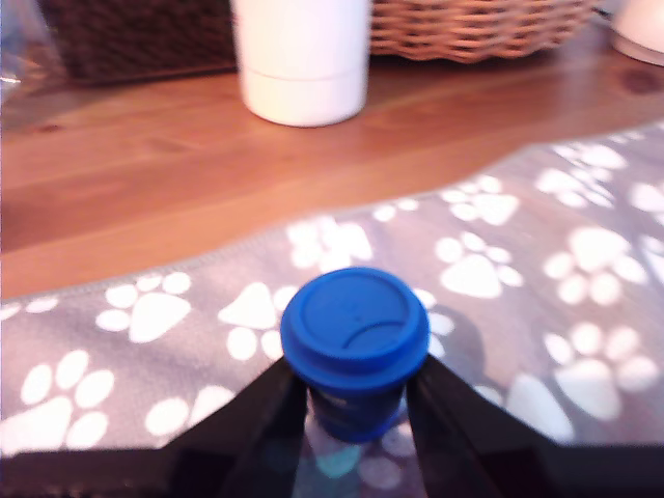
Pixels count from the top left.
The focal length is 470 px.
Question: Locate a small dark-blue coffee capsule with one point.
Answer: x=356, y=332

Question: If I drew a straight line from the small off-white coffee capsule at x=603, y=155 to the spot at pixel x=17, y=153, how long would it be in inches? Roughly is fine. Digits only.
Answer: small off-white coffee capsule not visible

